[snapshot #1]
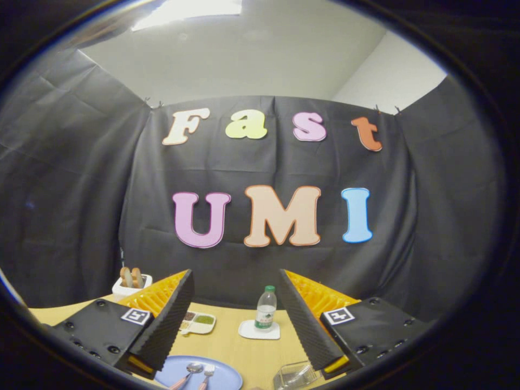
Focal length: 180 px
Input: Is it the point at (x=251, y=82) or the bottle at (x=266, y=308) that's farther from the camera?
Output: point at (x=251, y=82)
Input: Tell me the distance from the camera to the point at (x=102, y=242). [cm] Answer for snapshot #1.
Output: 67
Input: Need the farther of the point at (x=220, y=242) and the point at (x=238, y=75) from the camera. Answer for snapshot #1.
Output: point at (x=238, y=75)
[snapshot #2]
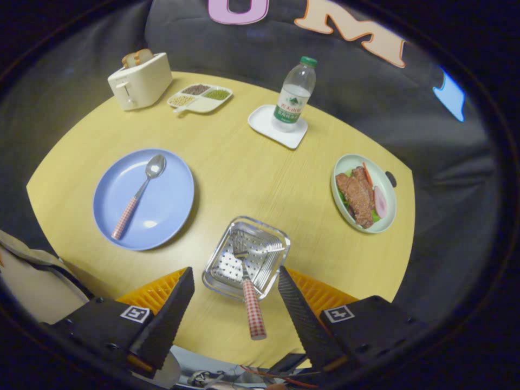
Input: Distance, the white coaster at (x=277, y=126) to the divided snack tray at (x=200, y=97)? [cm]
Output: 24
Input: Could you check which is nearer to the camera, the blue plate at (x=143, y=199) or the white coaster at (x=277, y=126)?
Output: blue plate
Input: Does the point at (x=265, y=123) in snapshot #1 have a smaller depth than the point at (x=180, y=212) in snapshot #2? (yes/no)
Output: no
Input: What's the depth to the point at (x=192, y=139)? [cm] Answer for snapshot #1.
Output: 100
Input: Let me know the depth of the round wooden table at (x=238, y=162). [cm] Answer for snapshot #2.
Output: 35
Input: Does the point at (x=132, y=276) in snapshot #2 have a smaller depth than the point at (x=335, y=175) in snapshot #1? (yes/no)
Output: yes
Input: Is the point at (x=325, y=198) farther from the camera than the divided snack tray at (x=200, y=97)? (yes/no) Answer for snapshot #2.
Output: no
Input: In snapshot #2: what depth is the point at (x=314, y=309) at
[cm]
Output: 8
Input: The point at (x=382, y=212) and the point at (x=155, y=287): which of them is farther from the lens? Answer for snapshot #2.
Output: point at (x=382, y=212)
